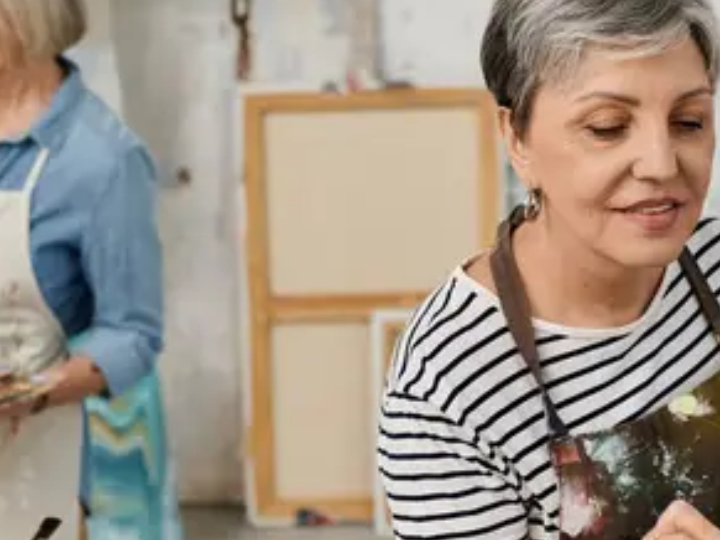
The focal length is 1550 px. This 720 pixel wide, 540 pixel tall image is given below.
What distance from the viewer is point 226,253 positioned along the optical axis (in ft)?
13.1

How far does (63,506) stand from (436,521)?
3.76ft

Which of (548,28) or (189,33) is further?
(189,33)

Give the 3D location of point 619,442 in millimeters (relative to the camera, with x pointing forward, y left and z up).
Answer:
(1391, -230, -152)

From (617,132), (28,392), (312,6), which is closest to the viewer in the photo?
(617,132)

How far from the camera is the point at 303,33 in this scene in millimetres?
3835

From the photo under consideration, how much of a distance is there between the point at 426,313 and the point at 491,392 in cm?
10

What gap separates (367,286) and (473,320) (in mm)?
2527

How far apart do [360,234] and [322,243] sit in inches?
3.8

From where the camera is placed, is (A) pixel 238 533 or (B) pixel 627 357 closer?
(B) pixel 627 357

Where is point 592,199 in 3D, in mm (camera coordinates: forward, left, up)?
(1321, -197, 60)

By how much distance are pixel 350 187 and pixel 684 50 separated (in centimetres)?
259

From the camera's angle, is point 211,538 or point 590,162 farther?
point 211,538

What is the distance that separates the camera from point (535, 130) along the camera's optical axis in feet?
4.41

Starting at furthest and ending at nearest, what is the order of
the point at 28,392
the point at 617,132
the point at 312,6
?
the point at 312,6 > the point at 28,392 > the point at 617,132

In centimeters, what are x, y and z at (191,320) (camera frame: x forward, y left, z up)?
(404, 44, -13)

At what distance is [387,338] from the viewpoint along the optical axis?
3878mm

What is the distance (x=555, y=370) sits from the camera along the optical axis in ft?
4.57

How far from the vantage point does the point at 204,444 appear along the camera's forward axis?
163 inches

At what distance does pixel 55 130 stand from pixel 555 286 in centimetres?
108

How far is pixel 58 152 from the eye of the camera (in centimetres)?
226

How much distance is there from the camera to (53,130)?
227 centimetres

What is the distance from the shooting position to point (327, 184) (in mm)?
3863
